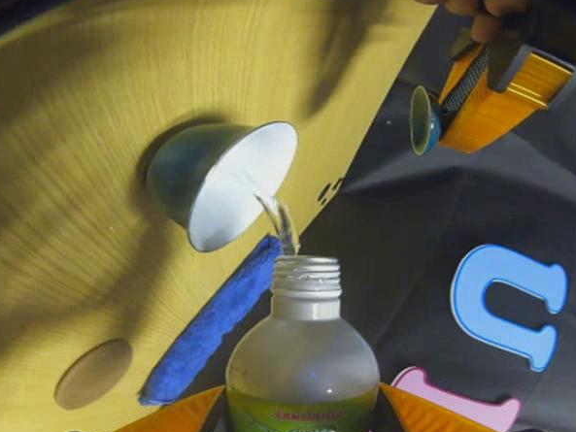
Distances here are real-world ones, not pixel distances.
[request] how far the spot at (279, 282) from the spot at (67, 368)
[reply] 14.1 centimetres
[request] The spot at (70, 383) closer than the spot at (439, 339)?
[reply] yes
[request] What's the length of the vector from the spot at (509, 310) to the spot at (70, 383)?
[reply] 63.1 centimetres
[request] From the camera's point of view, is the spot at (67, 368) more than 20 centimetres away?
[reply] no
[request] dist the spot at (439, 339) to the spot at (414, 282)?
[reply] 12.3 centimetres
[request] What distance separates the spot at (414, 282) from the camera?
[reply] 50.2 centimetres
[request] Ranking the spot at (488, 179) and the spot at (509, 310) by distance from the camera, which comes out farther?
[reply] the spot at (488, 179)
